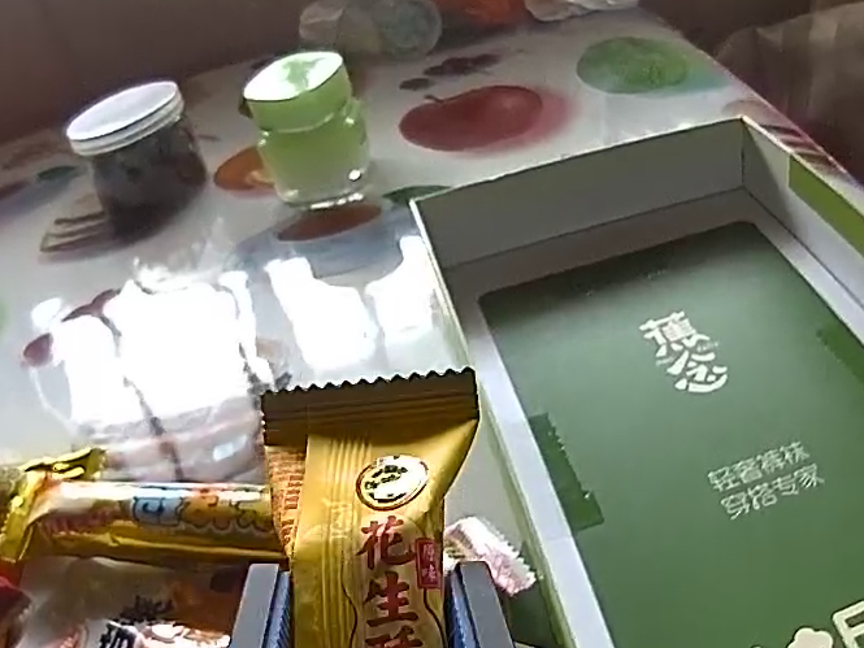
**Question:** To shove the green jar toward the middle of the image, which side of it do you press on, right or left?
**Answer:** left

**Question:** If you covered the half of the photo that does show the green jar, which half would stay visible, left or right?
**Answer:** right

